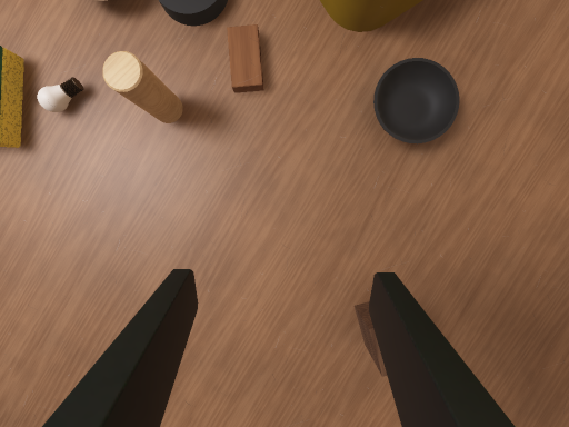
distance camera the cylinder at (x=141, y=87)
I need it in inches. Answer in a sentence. The distance from the camera to the cylinder at (x=141, y=87) is 8.9 inches.
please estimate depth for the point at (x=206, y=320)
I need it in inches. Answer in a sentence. The distance from the camera to the point at (x=206, y=320) is 12.2 inches.
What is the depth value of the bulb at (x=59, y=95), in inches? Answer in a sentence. The scene depth at the bulb at (x=59, y=95) is 11.3 inches.
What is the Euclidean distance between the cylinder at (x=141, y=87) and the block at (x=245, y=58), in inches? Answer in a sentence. Measured point to point, the cylinder at (x=141, y=87) and the block at (x=245, y=58) are 4.2 inches apart.
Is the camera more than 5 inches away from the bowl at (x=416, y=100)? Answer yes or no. Yes.
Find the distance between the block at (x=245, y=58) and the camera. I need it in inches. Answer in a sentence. The range from the camera to the block at (x=245, y=58) is 11.3 inches.
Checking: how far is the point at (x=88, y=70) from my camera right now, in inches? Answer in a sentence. The camera is separated from the point at (x=88, y=70) by 12.0 inches.
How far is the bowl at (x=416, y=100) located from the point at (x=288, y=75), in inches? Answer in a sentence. The bowl at (x=416, y=100) and the point at (x=288, y=75) sit about 5.1 inches from each other.
